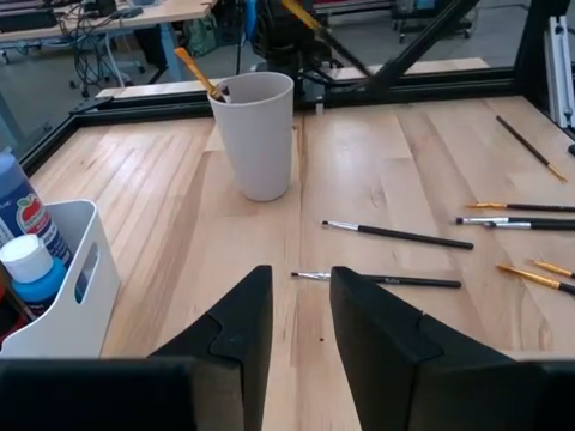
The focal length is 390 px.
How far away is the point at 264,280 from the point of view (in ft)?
0.309

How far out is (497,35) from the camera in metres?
3.524

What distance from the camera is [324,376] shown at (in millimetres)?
270

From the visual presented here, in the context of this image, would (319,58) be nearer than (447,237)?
No

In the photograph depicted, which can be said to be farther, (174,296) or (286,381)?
(174,296)

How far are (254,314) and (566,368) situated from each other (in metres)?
0.051

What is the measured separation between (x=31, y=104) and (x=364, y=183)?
349.3 centimetres

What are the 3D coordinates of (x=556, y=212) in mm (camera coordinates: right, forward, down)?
(262, 389, -3)

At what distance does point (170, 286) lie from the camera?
34.7 centimetres

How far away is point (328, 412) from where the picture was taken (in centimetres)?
25.1

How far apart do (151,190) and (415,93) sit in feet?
1.373

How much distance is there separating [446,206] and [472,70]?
1.154ft

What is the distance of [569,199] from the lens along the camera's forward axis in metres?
0.402

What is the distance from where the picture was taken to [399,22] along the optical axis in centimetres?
385.7

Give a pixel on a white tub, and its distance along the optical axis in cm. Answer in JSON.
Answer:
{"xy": [78, 269], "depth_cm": 26.7}

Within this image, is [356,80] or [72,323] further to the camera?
[356,80]

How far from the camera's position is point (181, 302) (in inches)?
13.06

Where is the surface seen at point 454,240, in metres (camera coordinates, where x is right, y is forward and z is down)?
(0.154, 0.367, 0.023)
